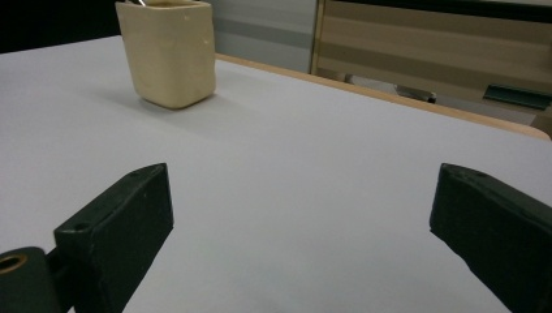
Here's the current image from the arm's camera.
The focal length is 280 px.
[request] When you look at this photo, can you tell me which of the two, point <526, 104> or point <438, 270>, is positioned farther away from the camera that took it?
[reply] point <526, 104>
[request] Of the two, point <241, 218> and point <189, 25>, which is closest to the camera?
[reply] point <241, 218>
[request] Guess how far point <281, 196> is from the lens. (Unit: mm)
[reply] 220
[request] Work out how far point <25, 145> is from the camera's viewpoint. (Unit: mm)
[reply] 259
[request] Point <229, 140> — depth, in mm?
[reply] 286
